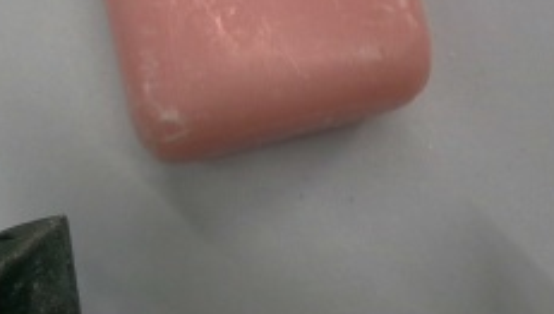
Let me know the depth of the point at (142, 56). Give it in inches. Reply in plain English.
Close to 3.3 in.
So how far away from us is the point at (164, 65) in this picture, in inches? Reply in plain English.
About 3.3 in.
what is the distance from camera to the point at (77, 236) minus the distance to the point at (243, 22)
Give it in inches. Reply in plain English.
Looks like 0.9 in.
